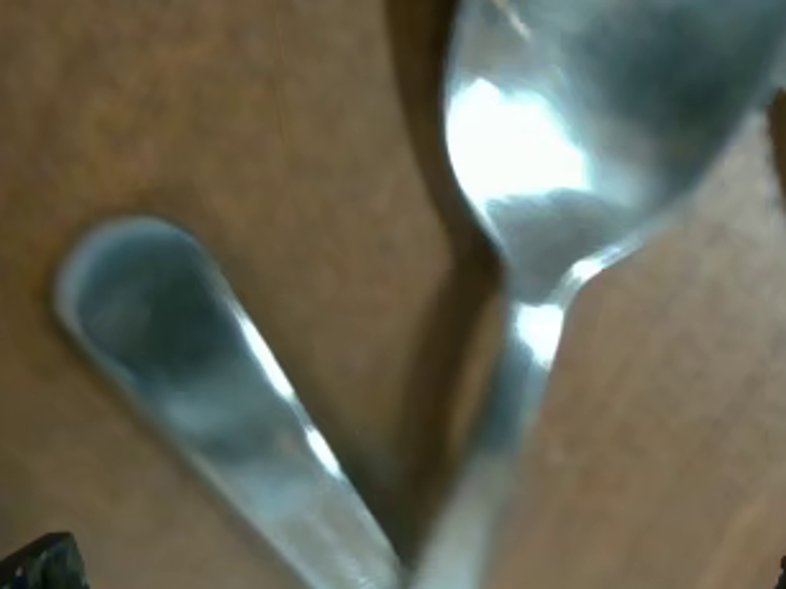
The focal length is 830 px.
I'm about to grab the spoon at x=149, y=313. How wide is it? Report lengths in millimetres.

Around 18 millimetres across.

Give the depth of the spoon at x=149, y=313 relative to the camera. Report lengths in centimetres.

Roughly 10.7 centimetres.

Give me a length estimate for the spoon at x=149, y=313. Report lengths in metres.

My estimate is 0.067 metres.

